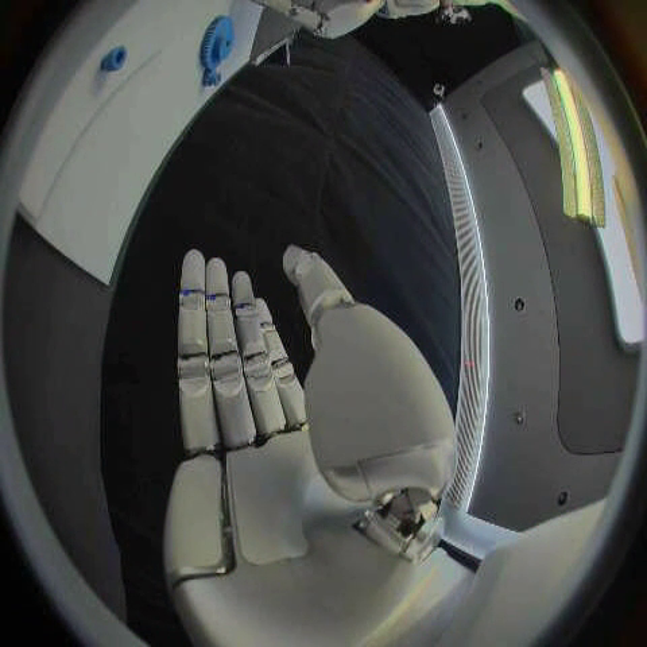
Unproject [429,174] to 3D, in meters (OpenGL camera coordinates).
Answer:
(0.994, 1.084, -1.278)

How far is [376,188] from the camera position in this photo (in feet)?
2.732

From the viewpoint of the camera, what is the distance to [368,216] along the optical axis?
0.778m

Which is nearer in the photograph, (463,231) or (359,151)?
(359,151)

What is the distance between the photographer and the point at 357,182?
76.1 cm

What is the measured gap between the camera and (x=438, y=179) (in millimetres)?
1415

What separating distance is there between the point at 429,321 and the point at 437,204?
3.092 ft

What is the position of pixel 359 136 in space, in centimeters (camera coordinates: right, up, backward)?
(22.1, 83.6, -80.9)

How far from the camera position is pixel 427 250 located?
3.489 ft

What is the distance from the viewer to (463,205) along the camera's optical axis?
147.7 centimetres

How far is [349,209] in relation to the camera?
2.357ft

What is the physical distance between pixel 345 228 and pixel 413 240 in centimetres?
53.1

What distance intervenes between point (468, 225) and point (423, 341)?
1.393 m

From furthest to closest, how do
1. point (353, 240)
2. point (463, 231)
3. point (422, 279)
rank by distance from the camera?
point (463, 231)
point (422, 279)
point (353, 240)

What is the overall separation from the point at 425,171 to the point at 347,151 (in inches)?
39.58

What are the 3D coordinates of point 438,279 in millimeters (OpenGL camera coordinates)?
(836, 247, -1116)

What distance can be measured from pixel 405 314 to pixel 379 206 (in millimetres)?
456

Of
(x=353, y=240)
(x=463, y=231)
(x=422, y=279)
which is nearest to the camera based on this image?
(x=353, y=240)

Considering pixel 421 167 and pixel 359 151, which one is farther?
pixel 421 167

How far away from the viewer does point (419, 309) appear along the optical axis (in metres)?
0.946

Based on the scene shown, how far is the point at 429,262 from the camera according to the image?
105.8cm

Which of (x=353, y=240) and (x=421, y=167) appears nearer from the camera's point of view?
(x=353, y=240)

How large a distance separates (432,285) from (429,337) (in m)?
0.283
